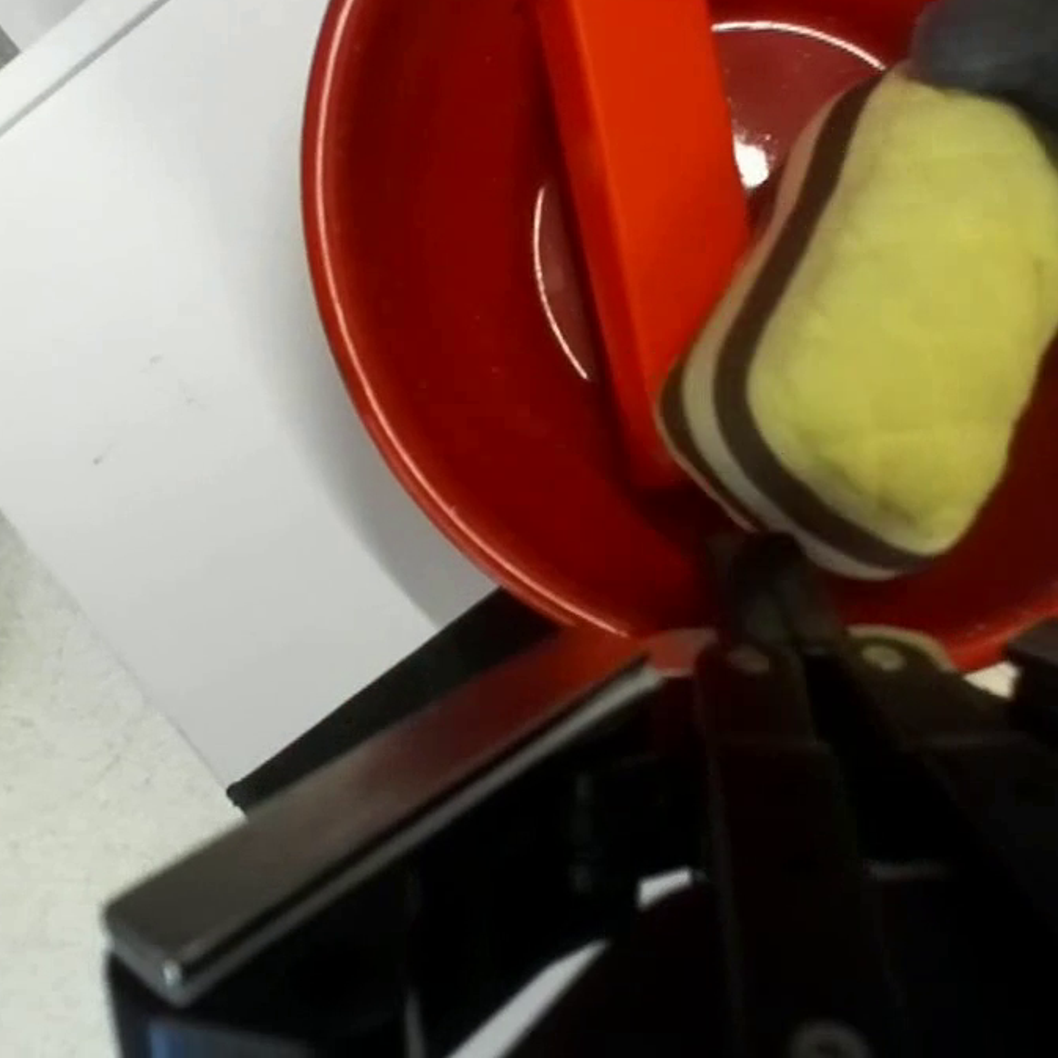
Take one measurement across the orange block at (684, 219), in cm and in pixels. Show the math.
Physical size ~ 3.1 cm
Edges: (580, 238), (746, 208)
Apparent size = sqrt((746 - 580)**2 + (238 - 208)**2) = 169 px
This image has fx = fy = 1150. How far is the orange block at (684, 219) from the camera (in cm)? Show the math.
Distance = focal length * physical size / apparent size = 1150 * 3.1 / 169 = 21.1 cm
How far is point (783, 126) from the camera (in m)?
0.229
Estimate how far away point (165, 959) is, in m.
0.077
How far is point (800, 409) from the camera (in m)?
0.170
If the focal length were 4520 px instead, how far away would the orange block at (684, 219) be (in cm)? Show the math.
Distance = focal length * physical size / apparent size = 4520 * 3.1 / 169 = 82.9 cm
